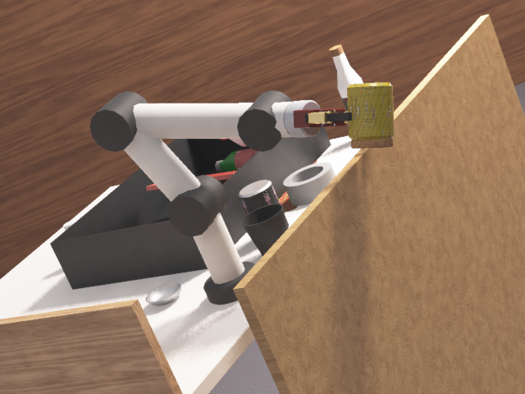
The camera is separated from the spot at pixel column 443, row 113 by 259cm.
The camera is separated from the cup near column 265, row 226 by 257cm.
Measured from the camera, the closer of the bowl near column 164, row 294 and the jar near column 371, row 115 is the jar.
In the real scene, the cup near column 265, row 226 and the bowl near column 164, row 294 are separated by 26cm, point to point.
